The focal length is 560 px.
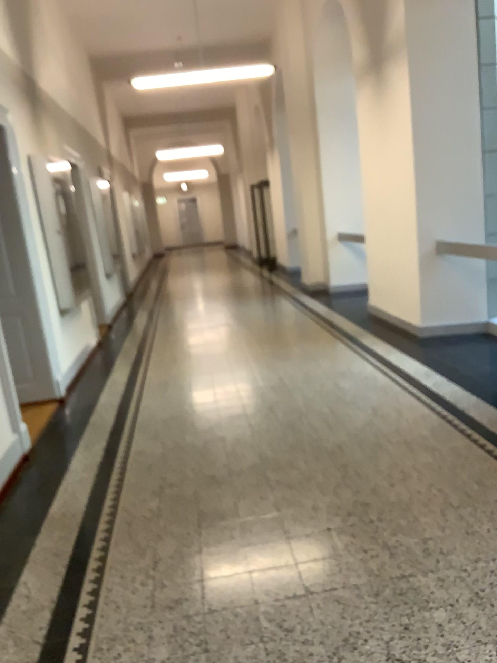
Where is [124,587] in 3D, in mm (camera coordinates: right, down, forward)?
(-522, 1076, 2340)

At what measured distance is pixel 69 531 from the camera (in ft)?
9.28

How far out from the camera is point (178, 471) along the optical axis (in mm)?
3330

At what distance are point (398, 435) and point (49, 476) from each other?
2.17m

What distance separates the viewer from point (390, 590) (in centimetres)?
214

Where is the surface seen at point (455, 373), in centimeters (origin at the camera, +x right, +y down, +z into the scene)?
(163, 34, 444)

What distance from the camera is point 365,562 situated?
2.31 metres

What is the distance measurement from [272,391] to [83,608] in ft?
8.23

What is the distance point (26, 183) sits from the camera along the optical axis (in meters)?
4.73

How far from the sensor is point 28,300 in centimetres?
475

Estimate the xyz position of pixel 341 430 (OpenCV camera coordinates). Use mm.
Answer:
(600, 653, 3654)

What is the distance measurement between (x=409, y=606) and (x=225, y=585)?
0.72 metres

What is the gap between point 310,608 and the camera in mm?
2094

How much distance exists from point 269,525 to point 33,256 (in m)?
3.26

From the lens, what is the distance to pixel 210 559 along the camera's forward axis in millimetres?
2453

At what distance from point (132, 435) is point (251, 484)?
1.22m

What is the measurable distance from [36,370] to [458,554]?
12.1 feet

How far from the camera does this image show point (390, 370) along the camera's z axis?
4695mm
